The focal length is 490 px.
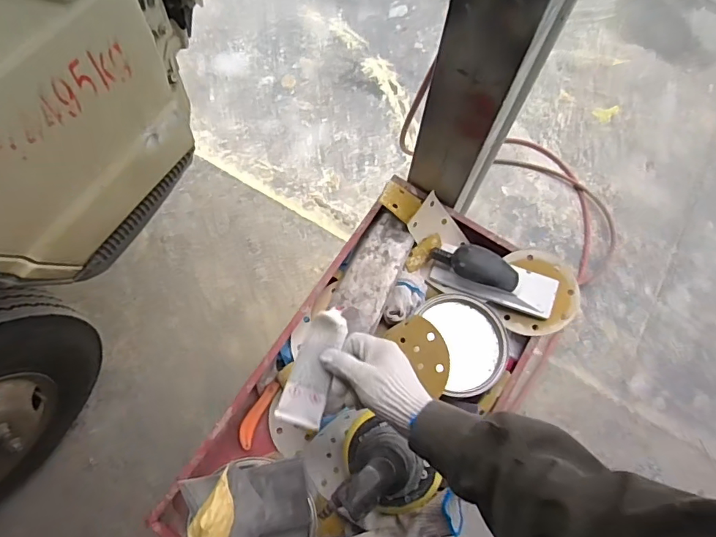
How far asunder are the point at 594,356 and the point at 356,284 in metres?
1.083

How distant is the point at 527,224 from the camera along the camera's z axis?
1.655 metres

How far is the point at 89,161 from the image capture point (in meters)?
0.848

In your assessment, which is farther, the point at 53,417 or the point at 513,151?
the point at 513,151

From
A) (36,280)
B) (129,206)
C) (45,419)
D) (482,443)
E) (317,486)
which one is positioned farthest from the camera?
(45,419)

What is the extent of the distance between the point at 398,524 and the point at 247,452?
244 millimetres

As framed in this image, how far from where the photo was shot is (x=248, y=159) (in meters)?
1.703

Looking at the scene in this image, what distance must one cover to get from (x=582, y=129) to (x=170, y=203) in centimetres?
148.7

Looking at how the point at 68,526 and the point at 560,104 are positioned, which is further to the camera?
the point at 560,104

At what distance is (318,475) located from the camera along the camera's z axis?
734mm

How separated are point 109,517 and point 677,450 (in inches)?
65.03

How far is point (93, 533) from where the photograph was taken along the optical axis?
1326 millimetres

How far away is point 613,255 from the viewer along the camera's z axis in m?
1.614

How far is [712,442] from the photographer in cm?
148.3

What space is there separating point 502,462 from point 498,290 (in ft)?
1.210

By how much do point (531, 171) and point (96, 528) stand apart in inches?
68.51

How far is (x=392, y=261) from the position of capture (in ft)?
2.615

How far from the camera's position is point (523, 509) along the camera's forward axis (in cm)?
41.8

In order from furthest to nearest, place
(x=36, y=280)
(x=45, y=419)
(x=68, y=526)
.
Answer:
(x=68, y=526) → (x=45, y=419) → (x=36, y=280)

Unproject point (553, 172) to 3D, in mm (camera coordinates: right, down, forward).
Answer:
(686, -337, 1700)

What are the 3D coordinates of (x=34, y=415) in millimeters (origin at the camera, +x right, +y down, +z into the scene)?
(-755, 344, 1131)

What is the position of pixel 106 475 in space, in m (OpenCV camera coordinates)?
(-0.706, 0.583, 1.363)

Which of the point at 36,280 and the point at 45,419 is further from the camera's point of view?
the point at 45,419
